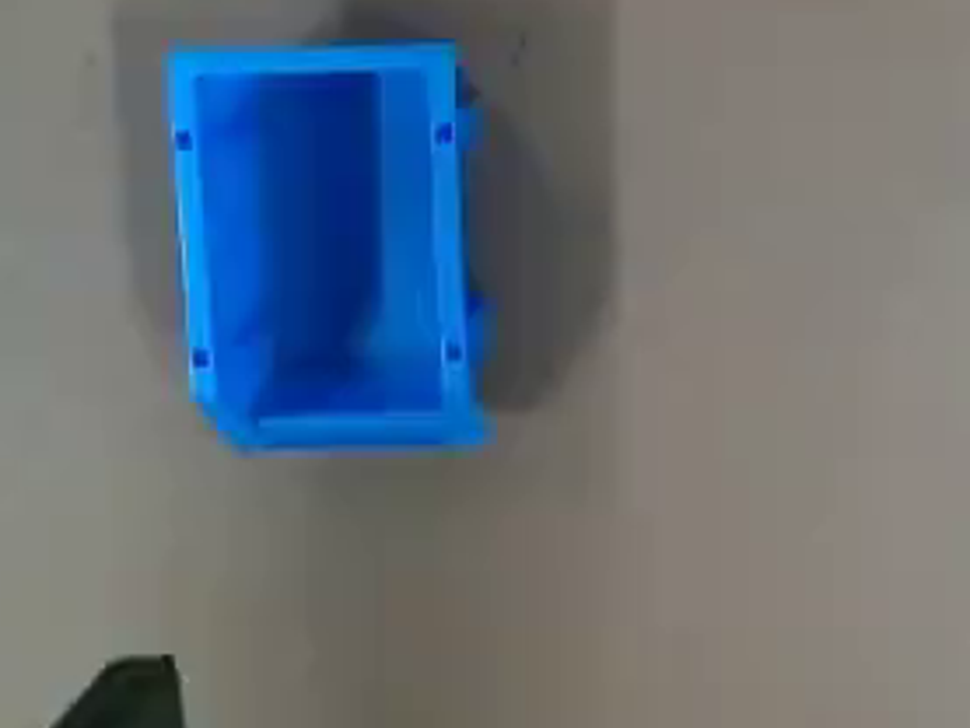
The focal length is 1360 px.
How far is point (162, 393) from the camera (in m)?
0.628
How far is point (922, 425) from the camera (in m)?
0.629
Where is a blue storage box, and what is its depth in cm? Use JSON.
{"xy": [320, 159], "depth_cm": 61.0}
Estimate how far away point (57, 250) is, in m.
0.619
